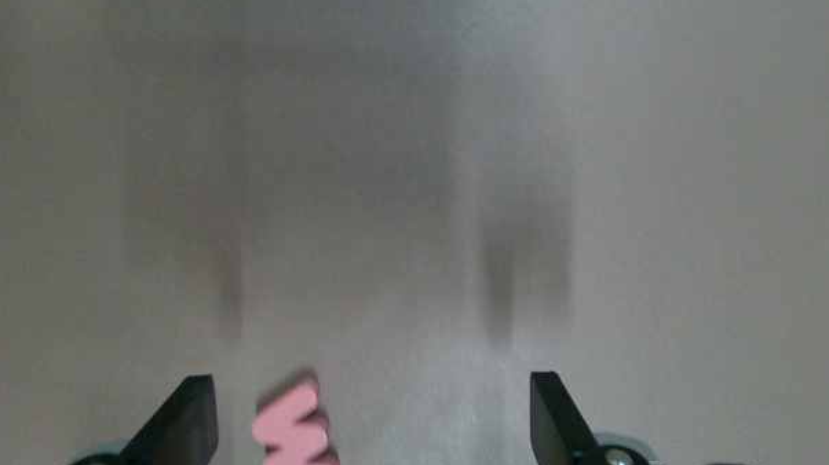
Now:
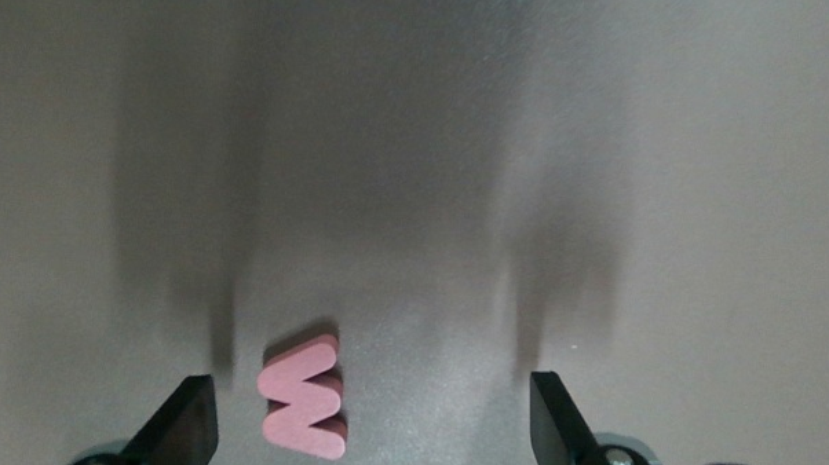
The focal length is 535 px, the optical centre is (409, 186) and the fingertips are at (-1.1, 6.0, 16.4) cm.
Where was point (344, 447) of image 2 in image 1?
out of view
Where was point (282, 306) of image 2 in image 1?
[268, 358]
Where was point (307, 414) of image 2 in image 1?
[300, 455]
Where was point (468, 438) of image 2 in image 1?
[452, 449]
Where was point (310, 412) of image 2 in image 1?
[302, 452]
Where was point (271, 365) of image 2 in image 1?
[263, 413]
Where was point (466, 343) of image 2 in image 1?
[443, 349]
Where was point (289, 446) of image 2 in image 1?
out of view
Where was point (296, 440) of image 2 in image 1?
out of view
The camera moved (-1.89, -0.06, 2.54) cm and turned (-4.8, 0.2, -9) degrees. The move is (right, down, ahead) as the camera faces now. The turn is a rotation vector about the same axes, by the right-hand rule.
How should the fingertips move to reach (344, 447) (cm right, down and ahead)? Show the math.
In image 1: out of view, so can't triangulate
Depth: about 15.9 cm
Right of the camera = (x - centre x) * depth / focal length = (344 - 409) * 15.9 / 535 = -1.9 cm
Down from the camera = (y - centre y) * depth / focal length = (447 - 186) * 15.9 / 535 = 7.8 cm
From the fingertips = (right, down, depth) - fingertips = (-1.9, 7.8, 15.9) - (-1.1, 6.0, 16.4) = (-0.8, 1.8, -0.5) cm
Would closing now pinch that exact spot? maybe
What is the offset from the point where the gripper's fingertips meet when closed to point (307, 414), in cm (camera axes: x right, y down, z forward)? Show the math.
In image 1: (300, 455)
Lens distortion: small
With the camera's turn undone = (300, 455) rotated by (4.8, -0.2, 9) degrees = (266, 382)
Disparity in x = 266 - 307 = -41 px
Pixels from centre = 266 - 409 = -143 px
Depth = (focal length * move right - pixels from centre * move ahead) / disparity = (535 * (-1.89) - (-143) * 2.54) / (-41) = (-1011.15 - (-363.22)) / (-41) = -647.93 / (-41) = 15.8 cm
Right of the camera = (x - centre x) * depth / focal length = (307 - 409) * 15.8 / 535 = -3.0 cm
Down from the camera = (y - centre y) * depth / focal length = (414 - 186) * 15.8 / 535 = 6.7 cm
From the fingertips = (right, down, depth) - fingertips = (-3.0, 6.7, 15.8) - (-1.1, 6.0, 16.4) = (-1.9, 0.7, -0.6) cm
Would closing now pinch that exact spot? yes
